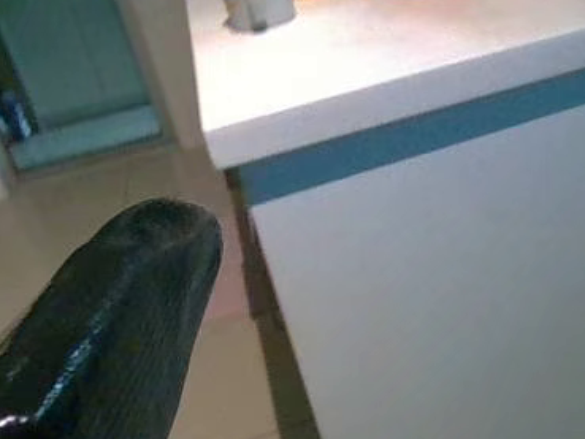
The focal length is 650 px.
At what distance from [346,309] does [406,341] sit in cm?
7.3

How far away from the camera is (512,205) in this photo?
0.533 meters

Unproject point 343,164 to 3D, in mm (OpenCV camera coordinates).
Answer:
(39, -41, 483)

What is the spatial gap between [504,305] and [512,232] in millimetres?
77

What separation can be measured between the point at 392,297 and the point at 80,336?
1.615 feet

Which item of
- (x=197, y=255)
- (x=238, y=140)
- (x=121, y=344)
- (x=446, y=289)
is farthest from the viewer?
(x=446, y=289)

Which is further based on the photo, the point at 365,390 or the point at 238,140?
the point at 365,390

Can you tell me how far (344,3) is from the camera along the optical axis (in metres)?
0.702

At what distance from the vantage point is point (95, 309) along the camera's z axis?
72 millimetres

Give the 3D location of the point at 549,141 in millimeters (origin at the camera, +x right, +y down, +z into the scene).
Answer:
(212, -63, 511)

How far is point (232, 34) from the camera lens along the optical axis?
27.37 inches

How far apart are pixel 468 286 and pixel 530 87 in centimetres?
18.3

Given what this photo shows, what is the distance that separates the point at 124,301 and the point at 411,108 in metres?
0.413

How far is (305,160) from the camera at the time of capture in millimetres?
475

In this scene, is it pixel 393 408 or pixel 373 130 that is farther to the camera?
pixel 393 408

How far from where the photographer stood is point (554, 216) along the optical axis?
548 mm

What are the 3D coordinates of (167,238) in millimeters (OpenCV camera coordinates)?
(-16, 2, 89)

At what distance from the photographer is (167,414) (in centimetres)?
8.9

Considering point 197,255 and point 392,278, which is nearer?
point 197,255

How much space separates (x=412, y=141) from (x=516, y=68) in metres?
0.095

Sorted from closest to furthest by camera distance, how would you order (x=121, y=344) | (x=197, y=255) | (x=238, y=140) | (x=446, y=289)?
(x=121, y=344), (x=197, y=255), (x=238, y=140), (x=446, y=289)

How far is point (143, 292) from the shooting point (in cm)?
7.9

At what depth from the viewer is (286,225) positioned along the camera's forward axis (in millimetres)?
495
